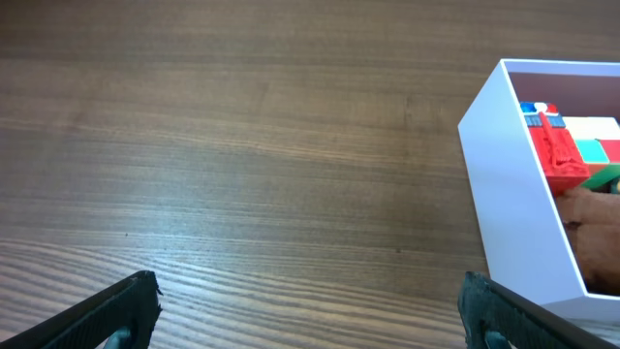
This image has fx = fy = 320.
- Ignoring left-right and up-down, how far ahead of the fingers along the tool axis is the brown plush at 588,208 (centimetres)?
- 12.6 centimetres
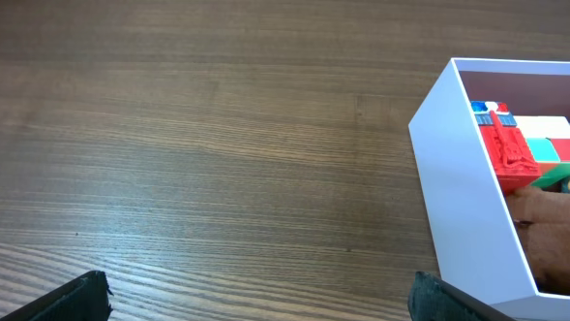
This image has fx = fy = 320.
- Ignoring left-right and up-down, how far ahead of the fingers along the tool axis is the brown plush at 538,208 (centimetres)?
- 12.6 centimetres
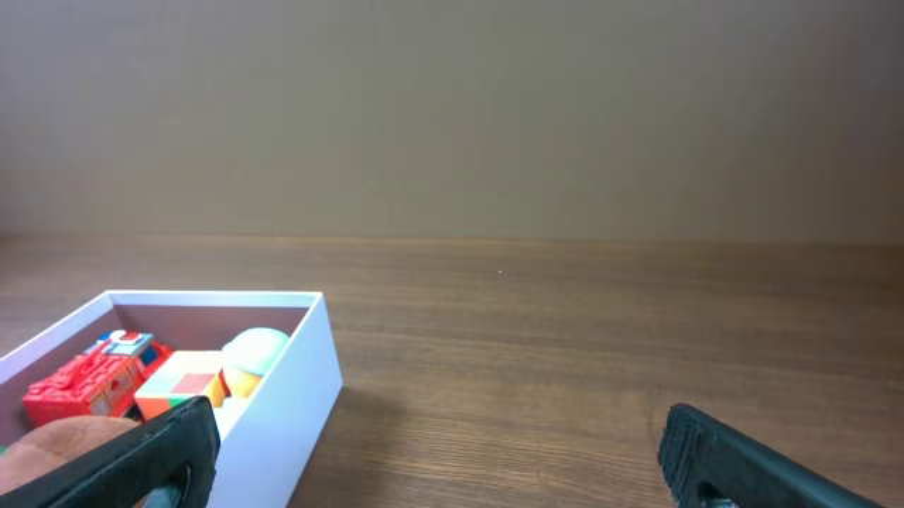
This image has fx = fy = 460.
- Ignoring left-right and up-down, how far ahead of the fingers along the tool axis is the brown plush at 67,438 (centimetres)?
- 9.8 centimetres
